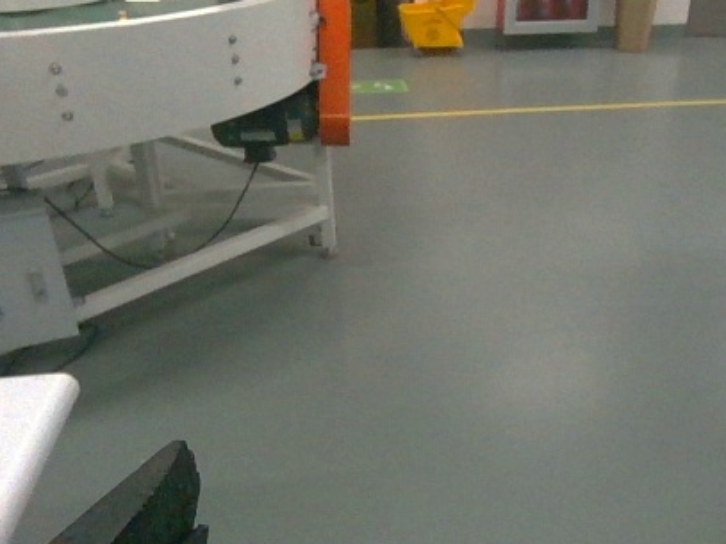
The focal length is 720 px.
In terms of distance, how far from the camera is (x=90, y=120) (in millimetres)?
1498

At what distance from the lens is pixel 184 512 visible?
9.5cm

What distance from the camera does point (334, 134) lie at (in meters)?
2.04

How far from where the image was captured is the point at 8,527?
17.69 inches

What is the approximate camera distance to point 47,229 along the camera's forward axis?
162.8cm

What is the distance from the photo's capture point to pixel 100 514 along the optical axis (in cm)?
8.3

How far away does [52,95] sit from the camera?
1451mm
